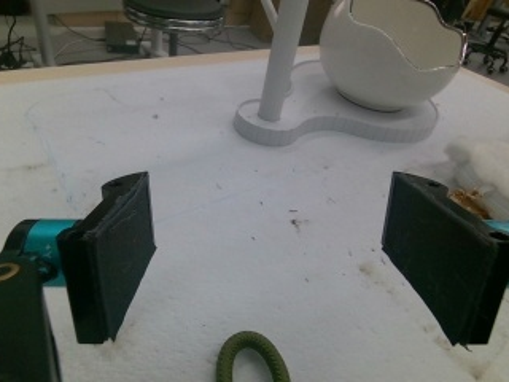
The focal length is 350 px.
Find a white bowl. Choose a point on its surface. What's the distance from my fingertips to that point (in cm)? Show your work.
Where the fingertips would meet: pixel (268, 213), depth ≈ 11.4 cm
White bowl: pixel (392, 48), depth ≈ 28.8 cm
Ahead = object depth − fingertip depth = 28.8 − 11.4 = 17.4 cm
Right of the fingertips ≈ 11.9 cm
Down from the fingertips ≈ -12.7 cm
Straight-line distance = √(ahead² + right² + down²) = √(17.4² + 11.9² + (-12.7)²) = 24.6 cm
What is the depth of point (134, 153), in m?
0.258
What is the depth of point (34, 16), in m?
1.467
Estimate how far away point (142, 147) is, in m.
0.265
